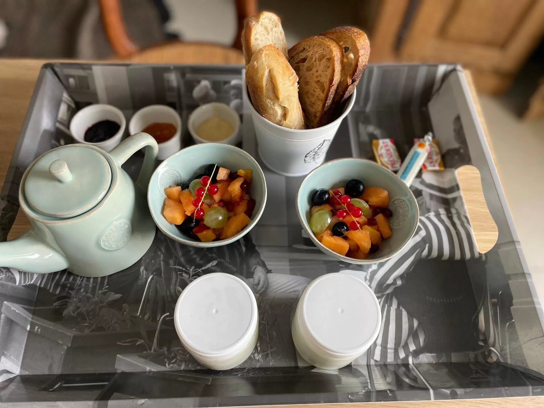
- depth to the light blue ceramic bowl seen at <369, 179> (centimetres): 60.5
- the spot at <64, 195> distance to camera (centimetres): 49.0
- straight-line distance the bread slice seen at <317, 76> to the white jar lid seen at <216, 315> (centimetres): 27.8
- 3D distance between the white metal cup seen at <294, 143> and the light blue ceramic bowl seen at <369, 179> (centimetres): 9.8
- camera depth of the spot at <93, 80> (centimetres): 68.5
- nearest to cam (the white jar lid seen at <216, 315>|the bread slice seen at <317, 76>): white jar lid
- closer to viewer the teapot lid seen at <68, 181> vs the white metal cup seen at <294, 143>: teapot lid
